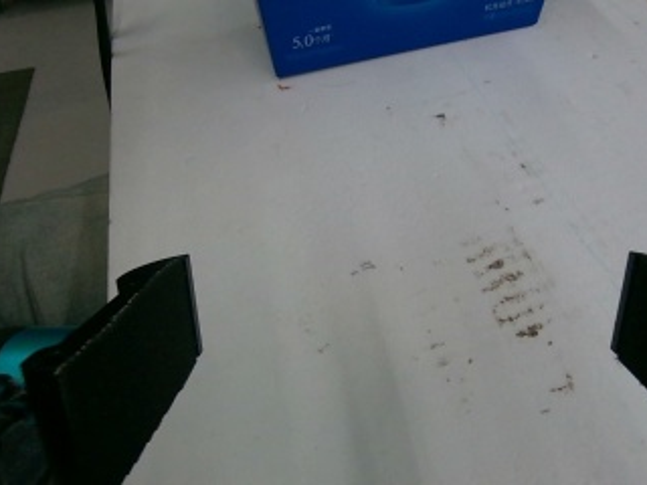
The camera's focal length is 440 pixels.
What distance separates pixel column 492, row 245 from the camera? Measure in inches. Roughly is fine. Depth: 11 inches.
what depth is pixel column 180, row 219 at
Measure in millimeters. Around 312 millimeters.
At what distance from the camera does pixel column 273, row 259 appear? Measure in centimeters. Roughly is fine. Roughly 29 centimeters.
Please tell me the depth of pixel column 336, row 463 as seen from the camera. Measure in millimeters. About 219 millimeters from the camera.
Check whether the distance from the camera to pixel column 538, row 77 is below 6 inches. No.
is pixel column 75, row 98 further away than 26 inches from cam Yes.
